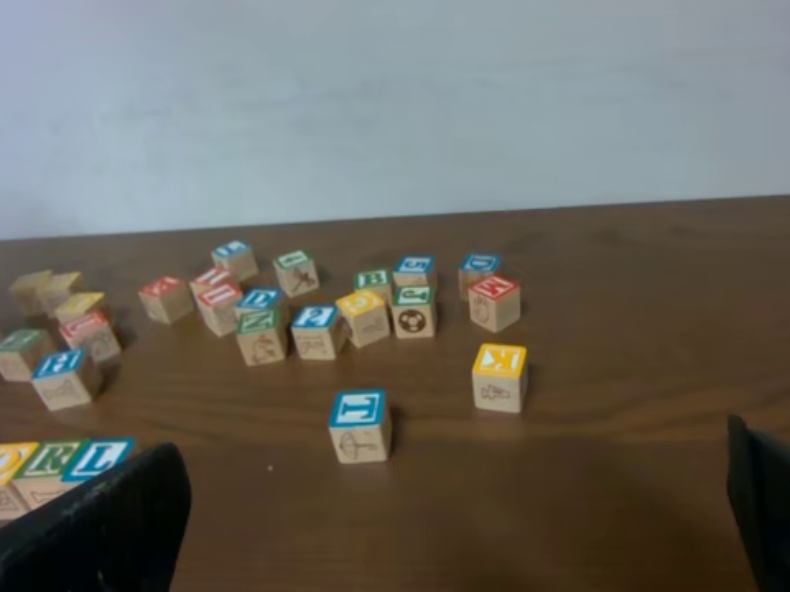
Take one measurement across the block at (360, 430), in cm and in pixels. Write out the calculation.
Actual span ≈ 4.2 cm
Opposite edges: (360, 390), (360, 462)
Span in the image = 462 - 390 = 72 px
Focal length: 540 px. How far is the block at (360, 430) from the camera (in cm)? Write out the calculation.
Distance from the camera = focal length · actual span / span in the image = 540 · 4.2 / 72 = 31.5 cm
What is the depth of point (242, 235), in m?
0.628
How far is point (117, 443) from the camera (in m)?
0.306
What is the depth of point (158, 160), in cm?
61.8
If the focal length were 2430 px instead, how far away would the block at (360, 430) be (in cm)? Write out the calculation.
Distance from the camera = focal length · actual span / span in the image = 2430 · 4.2 / 72 = 141.8 cm
